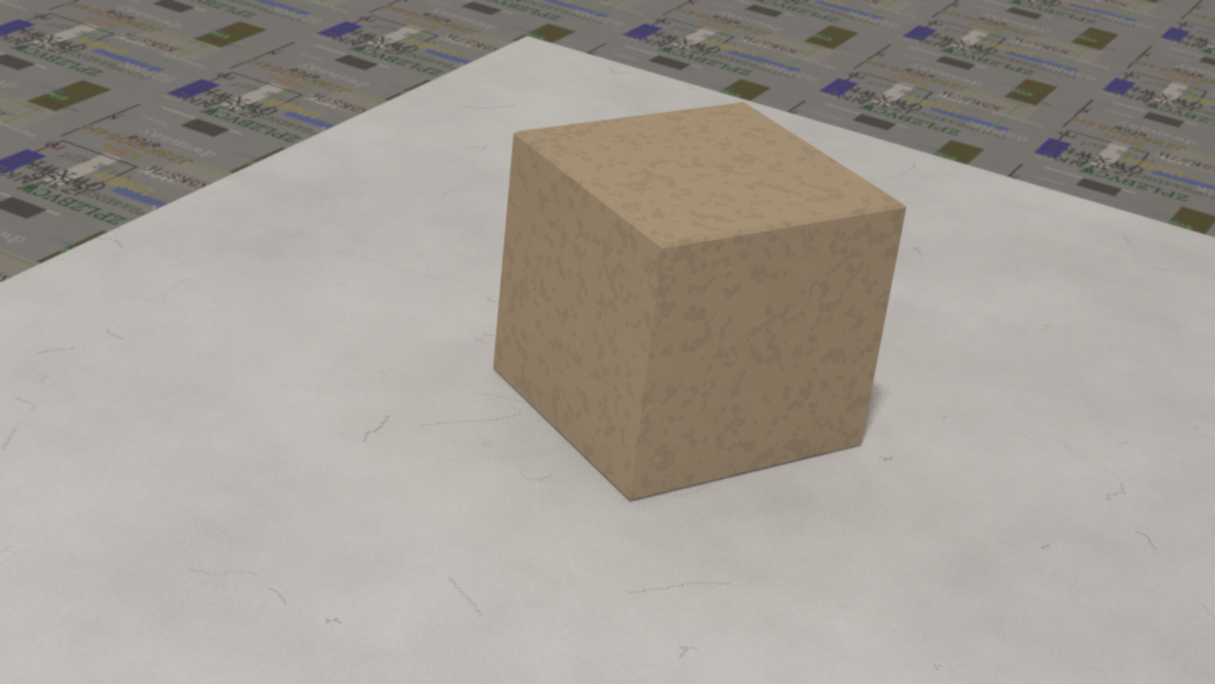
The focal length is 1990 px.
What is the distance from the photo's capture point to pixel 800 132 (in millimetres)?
645

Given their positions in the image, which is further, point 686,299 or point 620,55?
point 620,55

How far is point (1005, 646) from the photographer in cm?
40.5

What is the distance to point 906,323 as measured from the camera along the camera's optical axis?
20.88 inches

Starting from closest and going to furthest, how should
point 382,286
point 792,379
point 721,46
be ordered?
point 792,379 → point 382,286 → point 721,46

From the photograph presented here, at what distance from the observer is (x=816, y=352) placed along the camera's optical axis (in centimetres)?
44.7

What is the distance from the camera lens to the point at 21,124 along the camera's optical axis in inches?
99.62

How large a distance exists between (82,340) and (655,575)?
15.7 cm

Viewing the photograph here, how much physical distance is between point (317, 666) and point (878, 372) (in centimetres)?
18.6

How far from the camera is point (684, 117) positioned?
47.3 centimetres

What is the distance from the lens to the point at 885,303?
452 mm

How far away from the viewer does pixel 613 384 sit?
1.428 ft

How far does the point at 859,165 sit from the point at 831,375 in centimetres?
18.5

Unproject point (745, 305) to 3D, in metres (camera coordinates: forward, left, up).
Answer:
(0.429, -0.030, 0.008)

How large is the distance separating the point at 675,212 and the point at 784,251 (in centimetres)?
2.5

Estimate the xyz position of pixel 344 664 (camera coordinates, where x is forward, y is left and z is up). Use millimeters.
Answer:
(377, 50, -61)

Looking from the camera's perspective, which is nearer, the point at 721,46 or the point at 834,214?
the point at 834,214
